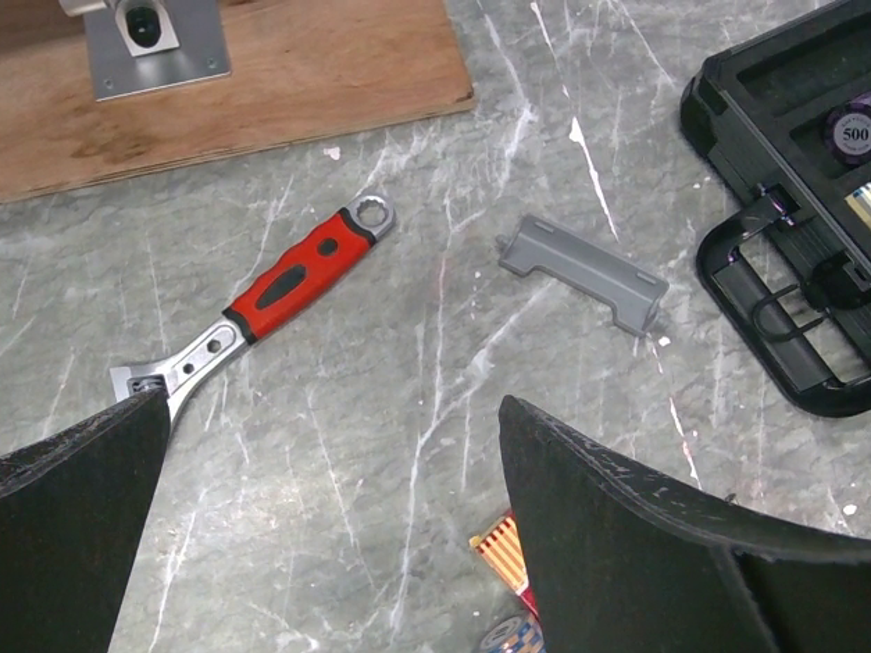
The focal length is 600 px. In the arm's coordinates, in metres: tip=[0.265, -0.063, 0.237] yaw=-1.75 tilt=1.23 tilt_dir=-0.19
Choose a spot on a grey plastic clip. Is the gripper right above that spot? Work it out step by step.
Grey plastic clip: at (546, 249)
Spot straight below the gripper: (342, 493)
Error right in the picture ~ 0.134 m
Error up in the picture ~ 0.157 m
Picture right, in the arm's axes = (cos(yaw), sin(yaw)) = (cos(-1.75), sin(-1.75)) = (-0.178, -0.984)
Picture up, in the arm's axes = (-sin(yaw), cos(yaw)) = (0.984, -0.178)
Move = error right * picture right + error up * picture up = 0.134 * (-0.178, -0.984) + 0.157 * (0.984, -0.178) = (0.131, -0.160) m
Target = tip + move = (0.265, -0.063) + (0.131, -0.160) = (0.396, -0.223) m
Distance to move = sqrt(0.131**2 + (-0.160)**2) = 0.207 m
Lined up (within 0.02 m)? 0.207 >= 0.02, so no
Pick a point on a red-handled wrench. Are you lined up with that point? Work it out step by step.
Red-handled wrench: at (318, 260)
Spot straight below the gripper: (342, 493)
Error right in the picture ~ -0.017 m
Error up in the picture ~ 0.145 m
Picture right, in the arm's axes = (cos(yaw), sin(yaw)) = (cos(-1.75), sin(-1.75)) = (-0.178, -0.984)
Picture up, in the arm's axes = (-sin(yaw), cos(yaw)) = (0.984, -0.178)
Move = error right * picture right + error up * picture up = -0.017 * (-0.178, -0.984) + 0.145 * (0.984, -0.178) = (0.146, -0.009) m
Target = tip + move = (0.265, -0.063) + (0.146, -0.009) = (0.411, -0.072) m
Distance to move = sqrt(0.146**2 + (-0.009)**2) = 0.146 m
Lined up (within 0.02 m)? 0.146 >= 0.02, so no
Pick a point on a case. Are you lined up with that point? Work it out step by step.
Case: at (767, 89)
Spot straight below the gripper: (342, 493)
Error right in the picture ~ 0.290 m
Error up in the picture ~ 0.267 m
Picture right, in the arm's axes = (cos(yaw), sin(yaw)) = (cos(-1.75), sin(-1.75)) = (-0.178, -0.984)
Picture up, in the arm's axes = (-sin(yaw), cos(yaw)) = (0.984, -0.178)
Move = error right * picture right + error up * picture up = 0.290 * (-0.178, -0.984) + 0.267 * (0.984, -0.178) = (0.211, -0.333) m
Target = tip + move = (0.265, -0.063) + (0.211, -0.333) = (0.476, -0.396) m
Distance to move = sqrt(0.211**2 + (-0.333)**2) = 0.394 m
Lined up (within 0.02 m)? 0.394 >= 0.02, so no
